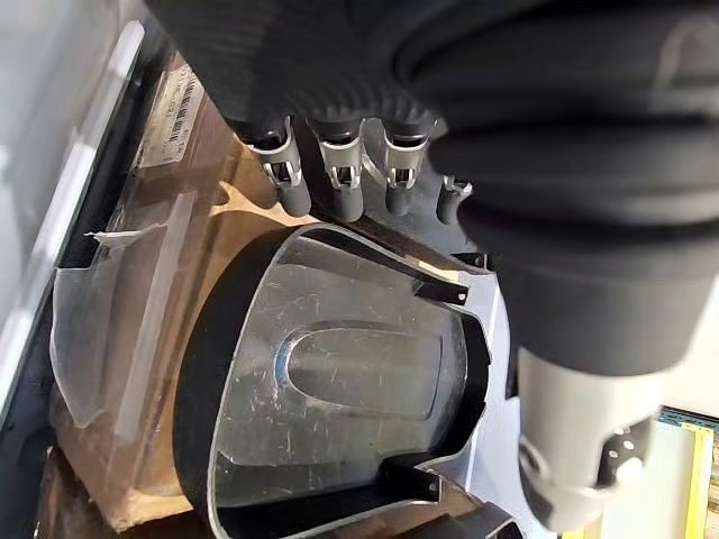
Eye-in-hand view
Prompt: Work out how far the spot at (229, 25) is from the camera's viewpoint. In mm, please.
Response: I'd say 64 mm.

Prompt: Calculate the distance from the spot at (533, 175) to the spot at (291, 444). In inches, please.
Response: Estimated: 7.7 in.

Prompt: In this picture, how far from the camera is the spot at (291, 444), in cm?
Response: Depth: 20.1 cm.

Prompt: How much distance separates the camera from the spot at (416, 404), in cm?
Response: Its depth is about 30.7 cm.

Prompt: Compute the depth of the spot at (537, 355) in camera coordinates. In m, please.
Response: I'd estimate 0.065 m.

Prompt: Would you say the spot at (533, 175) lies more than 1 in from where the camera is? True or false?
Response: True

